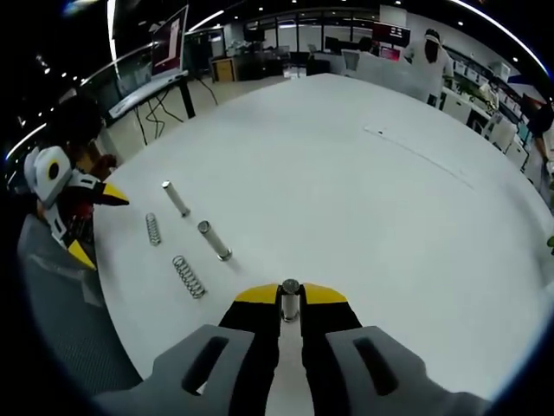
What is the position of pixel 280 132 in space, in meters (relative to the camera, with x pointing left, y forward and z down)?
(0.006, 0.362, -0.155)

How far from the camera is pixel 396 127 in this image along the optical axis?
38.1 cm

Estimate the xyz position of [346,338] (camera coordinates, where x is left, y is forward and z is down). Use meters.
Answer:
(-0.023, 0.051, 0.048)

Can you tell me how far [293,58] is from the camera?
3.527m

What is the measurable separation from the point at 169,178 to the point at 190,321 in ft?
0.828

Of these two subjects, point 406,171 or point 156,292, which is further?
point 406,171

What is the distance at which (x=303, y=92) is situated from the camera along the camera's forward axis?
0.564 meters

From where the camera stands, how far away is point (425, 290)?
0.140 meters

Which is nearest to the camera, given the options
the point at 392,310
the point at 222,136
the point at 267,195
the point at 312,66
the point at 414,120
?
the point at 392,310

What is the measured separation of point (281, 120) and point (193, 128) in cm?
24.1

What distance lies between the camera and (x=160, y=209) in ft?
0.796

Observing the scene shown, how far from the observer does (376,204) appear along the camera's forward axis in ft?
0.730

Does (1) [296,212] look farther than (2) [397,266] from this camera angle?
Yes

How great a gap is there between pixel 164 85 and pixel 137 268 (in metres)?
0.481

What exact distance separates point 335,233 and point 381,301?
0.301 feet

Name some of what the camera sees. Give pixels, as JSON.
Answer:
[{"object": "end pin", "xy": [289, 300]}]

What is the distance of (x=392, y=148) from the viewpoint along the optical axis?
1.026 ft

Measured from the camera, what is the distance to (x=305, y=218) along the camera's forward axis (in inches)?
8.51
